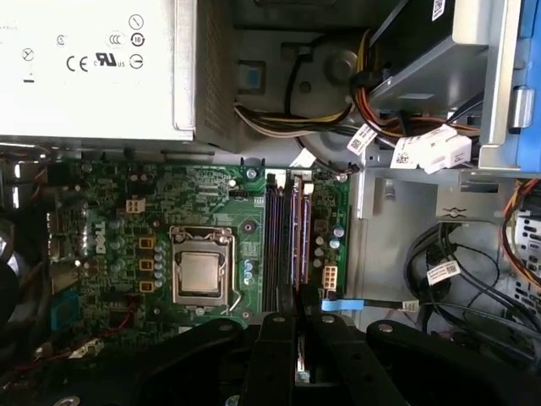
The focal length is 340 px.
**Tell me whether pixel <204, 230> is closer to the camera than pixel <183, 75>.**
No

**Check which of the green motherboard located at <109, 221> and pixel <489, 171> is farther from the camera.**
The green motherboard located at <109, 221>

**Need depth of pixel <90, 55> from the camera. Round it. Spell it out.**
Twelve centimetres

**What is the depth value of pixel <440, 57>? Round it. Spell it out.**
Thirteen centimetres

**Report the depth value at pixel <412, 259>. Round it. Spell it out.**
Twenty-eight centimetres

